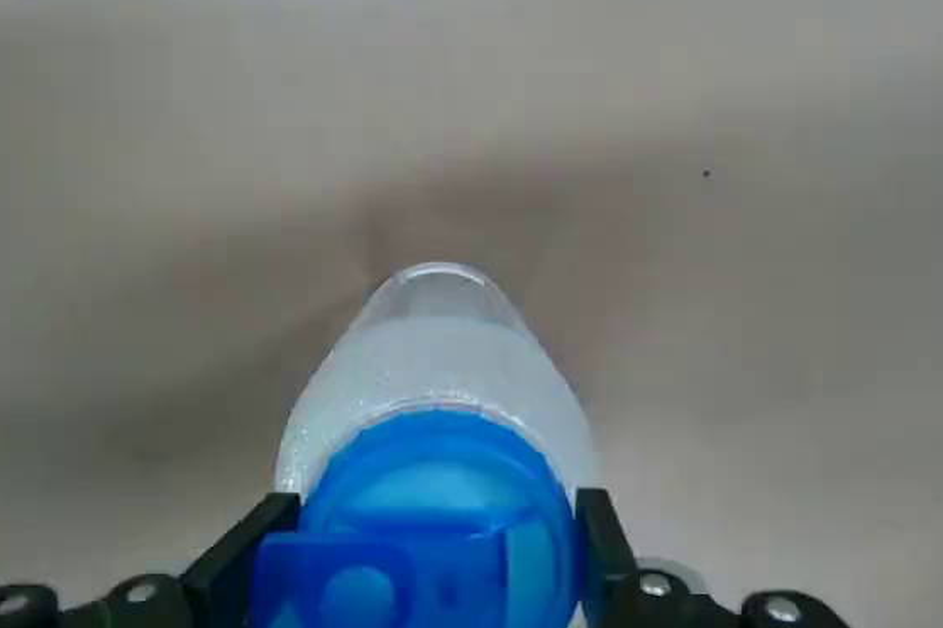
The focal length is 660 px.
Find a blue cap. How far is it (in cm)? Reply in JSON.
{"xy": [424, 578], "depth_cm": 12.8}
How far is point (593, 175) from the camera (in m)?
0.358
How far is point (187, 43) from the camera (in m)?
0.346
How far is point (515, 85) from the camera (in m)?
0.344
